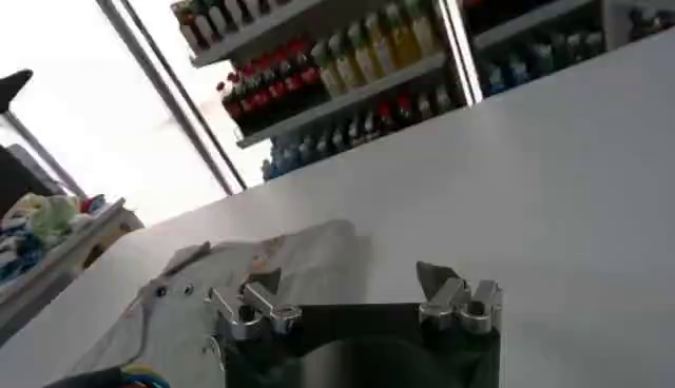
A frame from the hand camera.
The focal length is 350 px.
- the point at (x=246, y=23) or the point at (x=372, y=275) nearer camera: The point at (x=372, y=275).
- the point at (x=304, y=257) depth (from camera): 385mm.
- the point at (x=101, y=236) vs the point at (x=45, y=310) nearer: The point at (x=45, y=310).
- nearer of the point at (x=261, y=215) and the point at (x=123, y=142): The point at (x=261, y=215).
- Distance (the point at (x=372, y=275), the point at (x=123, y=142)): 2592mm.
